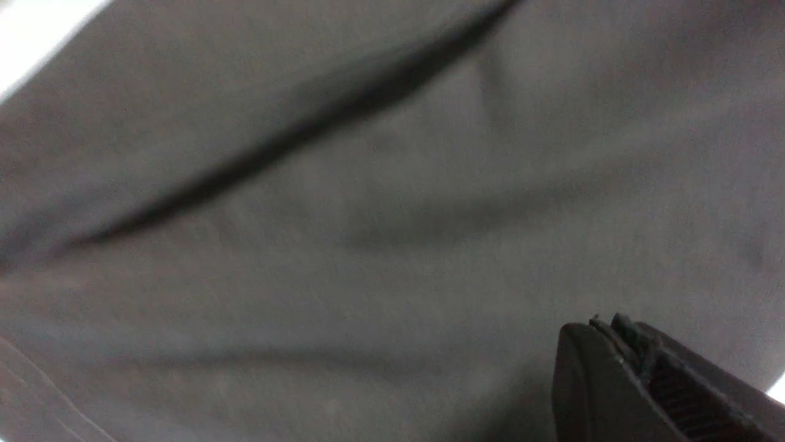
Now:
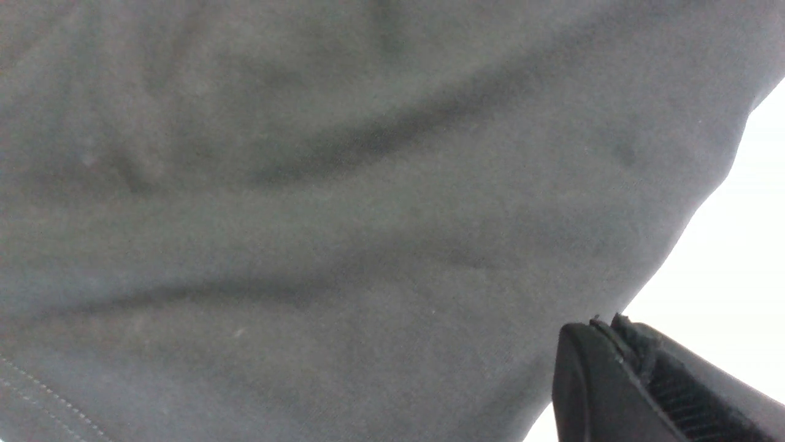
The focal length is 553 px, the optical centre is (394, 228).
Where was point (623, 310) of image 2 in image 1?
hidden
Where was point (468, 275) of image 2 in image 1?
hidden
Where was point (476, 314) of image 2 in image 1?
hidden
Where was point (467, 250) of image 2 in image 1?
hidden
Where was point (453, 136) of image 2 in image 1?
[561, 208]
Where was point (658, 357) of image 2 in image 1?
on the gripper
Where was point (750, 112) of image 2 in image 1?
out of view
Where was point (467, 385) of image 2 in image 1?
out of view
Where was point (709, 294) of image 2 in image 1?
out of view
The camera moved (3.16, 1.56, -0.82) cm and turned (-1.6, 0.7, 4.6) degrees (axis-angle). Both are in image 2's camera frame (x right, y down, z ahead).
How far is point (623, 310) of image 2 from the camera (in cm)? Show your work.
In image 1: hidden, so can't triangulate
Estimated depth ≈ 18.7 cm
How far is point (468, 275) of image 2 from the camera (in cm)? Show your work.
In image 1: hidden, so can't triangulate
Estimated depth ≈ 18.4 cm
